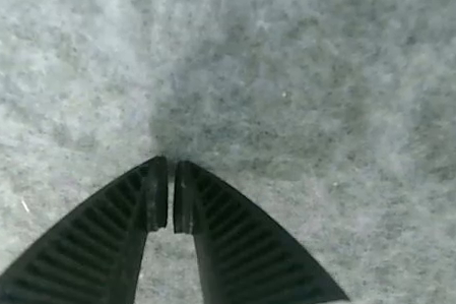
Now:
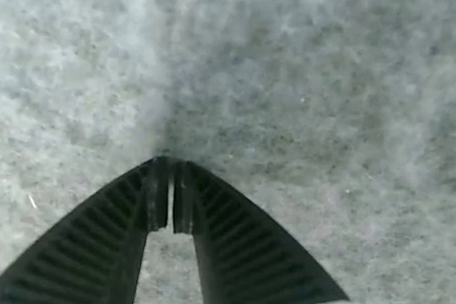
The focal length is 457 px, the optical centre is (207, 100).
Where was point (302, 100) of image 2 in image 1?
[283, 94]
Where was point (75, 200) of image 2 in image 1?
[67, 203]
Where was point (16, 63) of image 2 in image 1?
[1, 69]
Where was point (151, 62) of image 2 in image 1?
[132, 63]
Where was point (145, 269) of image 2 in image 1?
[141, 269]
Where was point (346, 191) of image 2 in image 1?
[334, 184]
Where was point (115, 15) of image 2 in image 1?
[92, 18]
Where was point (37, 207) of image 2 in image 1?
[29, 211]
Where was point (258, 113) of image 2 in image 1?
[241, 109]
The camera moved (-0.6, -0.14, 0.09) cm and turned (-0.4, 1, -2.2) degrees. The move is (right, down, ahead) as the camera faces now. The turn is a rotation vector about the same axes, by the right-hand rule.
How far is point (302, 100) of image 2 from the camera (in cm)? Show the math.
Same point in image 1: (283, 94)
Lens distortion: small
Without the rotation = (283, 94) rotated by (0.4, -1, 2.2) degrees = (275, 94)
Disparity in x = 275 - 302 = -27 px
Pixels from centre = 275 - 207 = 68 px
Depth = (focal length * move right - pixels from centre * move ahead) / disparity = (457 * (-0.6) - 68 * 0.09) / (-27) = (-274.2 - 6.12) / (-27) = -280.32 / (-27) = 10.4 cm
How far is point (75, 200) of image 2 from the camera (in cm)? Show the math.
Same point in image 1: (67, 203)
Lens distortion: small
Without the rotation = (67, 203) rotated by (0.4, -1, 2.2) degrees = (55, 195)
Disparity in x = 55 - 75 = -20 px
Pixels from centre = 55 - 207 = -152 px
Depth = (focal length * move right - pixels from centre * move ahead) / disparity = (457 * (-0.6) - (-152) * 0.09) / (-20) = (-274.2 - (-13.68)) / (-20) = -260.52 / (-20) = 13.0 cm
